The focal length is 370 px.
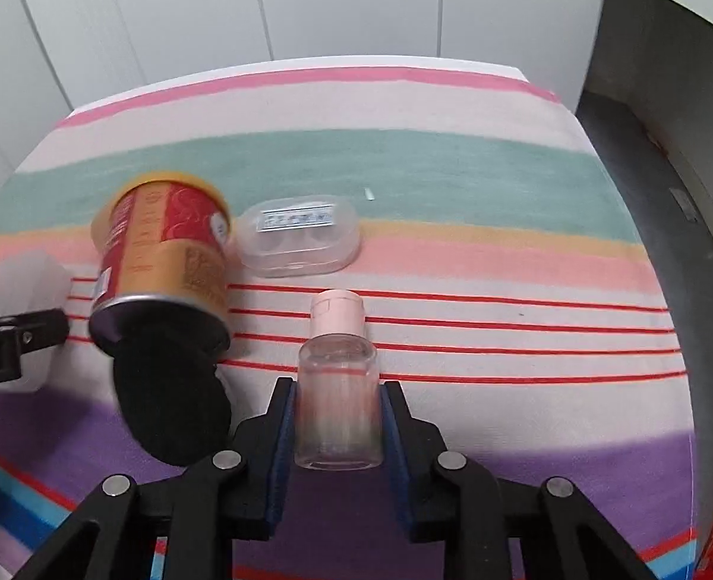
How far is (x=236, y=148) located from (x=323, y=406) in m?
0.193

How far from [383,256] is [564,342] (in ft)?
0.303

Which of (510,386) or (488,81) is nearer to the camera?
(510,386)

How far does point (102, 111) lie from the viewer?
0.309 m

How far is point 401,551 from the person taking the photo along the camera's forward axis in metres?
0.101

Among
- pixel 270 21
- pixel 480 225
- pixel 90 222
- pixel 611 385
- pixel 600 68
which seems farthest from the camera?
pixel 600 68

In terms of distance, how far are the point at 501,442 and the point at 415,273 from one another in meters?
0.082

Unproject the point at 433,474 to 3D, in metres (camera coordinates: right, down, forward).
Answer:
(0.018, 0.042, 0.076)

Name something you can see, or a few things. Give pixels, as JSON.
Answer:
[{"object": "clear pink-capped bottle", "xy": [339, 392]}]

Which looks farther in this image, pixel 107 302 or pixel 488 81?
pixel 488 81

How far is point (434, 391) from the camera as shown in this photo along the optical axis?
0.439 ft

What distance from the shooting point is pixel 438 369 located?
139 mm

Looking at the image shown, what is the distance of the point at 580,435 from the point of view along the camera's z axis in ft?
0.390

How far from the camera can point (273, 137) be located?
23.2 centimetres

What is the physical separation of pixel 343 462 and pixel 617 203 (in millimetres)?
223

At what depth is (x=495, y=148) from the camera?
217 millimetres

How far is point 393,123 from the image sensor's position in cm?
23.5

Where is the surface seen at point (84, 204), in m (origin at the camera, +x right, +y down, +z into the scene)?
(-0.201, -0.066, 0.212)
